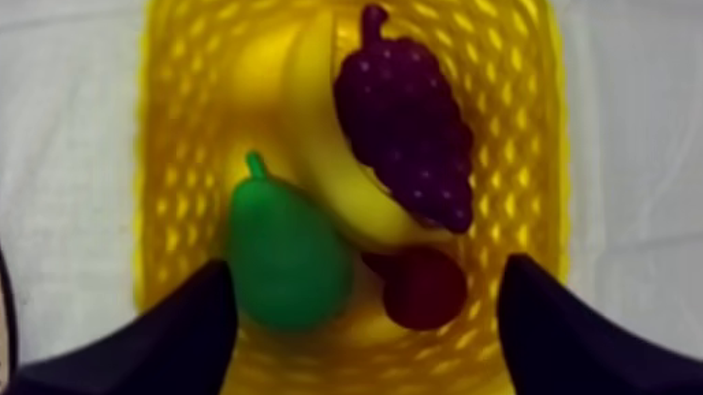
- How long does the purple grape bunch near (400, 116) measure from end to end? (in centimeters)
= 11.5
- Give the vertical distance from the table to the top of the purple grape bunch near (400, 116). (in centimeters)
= 4.7
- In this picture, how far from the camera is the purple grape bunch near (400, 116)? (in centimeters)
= 26.4
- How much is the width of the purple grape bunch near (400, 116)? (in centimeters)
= 5.6
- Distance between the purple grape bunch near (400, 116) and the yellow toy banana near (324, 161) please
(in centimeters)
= 4.4
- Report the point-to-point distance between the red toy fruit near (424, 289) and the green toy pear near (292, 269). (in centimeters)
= 6.4
